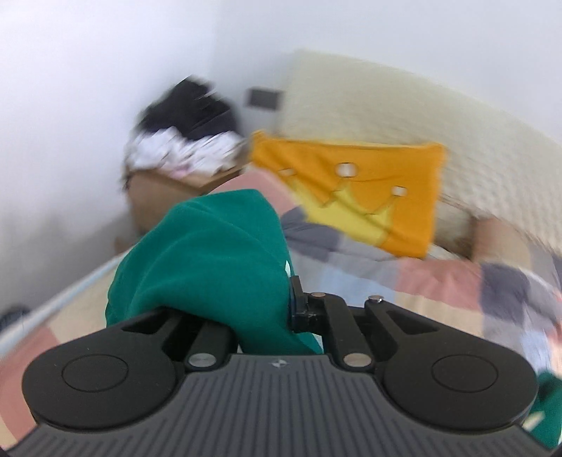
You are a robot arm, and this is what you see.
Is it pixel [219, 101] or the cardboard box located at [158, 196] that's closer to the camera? The cardboard box located at [158, 196]
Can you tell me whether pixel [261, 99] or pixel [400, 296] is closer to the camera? Pixel [400, 296]
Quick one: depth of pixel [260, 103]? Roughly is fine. 108 cm
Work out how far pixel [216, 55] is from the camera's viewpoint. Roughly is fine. 106 cm
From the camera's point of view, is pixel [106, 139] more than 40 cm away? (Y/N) Y
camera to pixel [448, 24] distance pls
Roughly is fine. 59 cm
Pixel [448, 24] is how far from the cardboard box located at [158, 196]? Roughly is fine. 125 cm
